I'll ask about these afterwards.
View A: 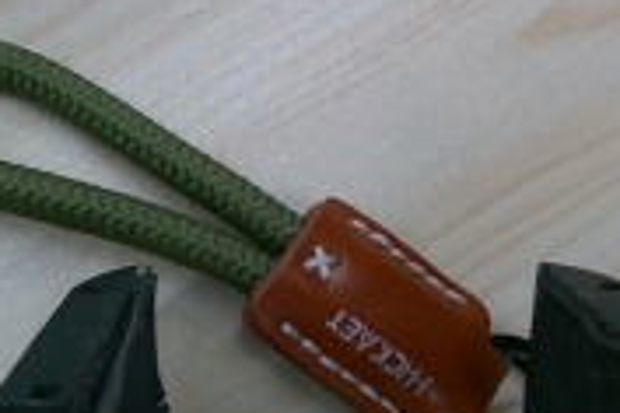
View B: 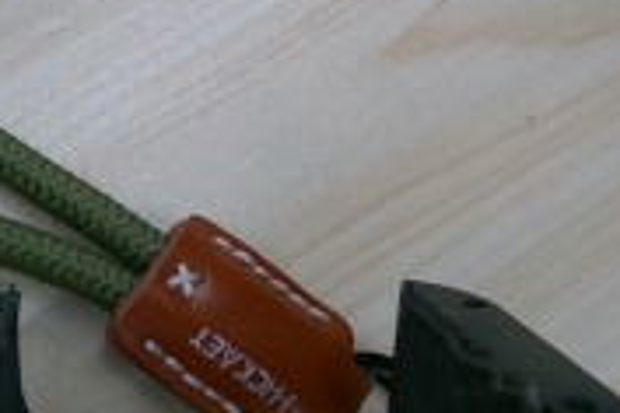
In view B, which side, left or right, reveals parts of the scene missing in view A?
Right

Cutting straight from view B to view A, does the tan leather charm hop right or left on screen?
Right

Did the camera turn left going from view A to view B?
No

